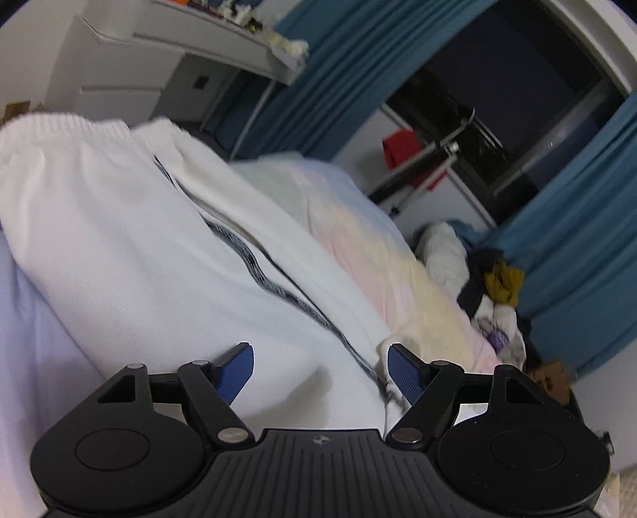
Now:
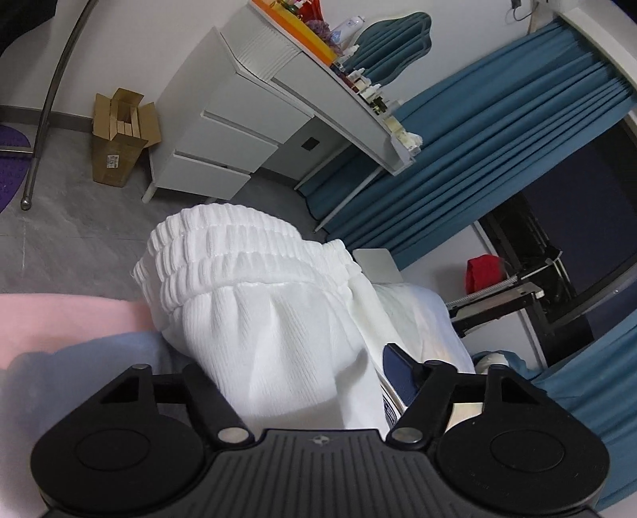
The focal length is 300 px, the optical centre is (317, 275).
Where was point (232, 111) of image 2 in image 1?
[107, 78]
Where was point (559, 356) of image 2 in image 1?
[506, 213]
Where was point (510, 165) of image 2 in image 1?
[404, 44]
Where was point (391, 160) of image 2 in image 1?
[280, 71]
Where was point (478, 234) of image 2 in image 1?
[388, 115]
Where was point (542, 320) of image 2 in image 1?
[479, 184]
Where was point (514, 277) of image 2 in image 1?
[433, 143]
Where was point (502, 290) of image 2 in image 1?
[423, 158]
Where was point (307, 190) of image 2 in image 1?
[213, 126]
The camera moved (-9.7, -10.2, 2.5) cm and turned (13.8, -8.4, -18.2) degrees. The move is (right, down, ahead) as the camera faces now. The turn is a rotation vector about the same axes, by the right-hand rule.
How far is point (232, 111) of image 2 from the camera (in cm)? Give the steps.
Same point in image 1: (107, 78)
Lens distortion: too large to triangulate
Depth ≈ 85.7 cm
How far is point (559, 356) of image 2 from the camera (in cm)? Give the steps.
Same point in image 1: (506, 213)
Lens distortion: too large to triangulate
Depth ≈ 135.4 cm
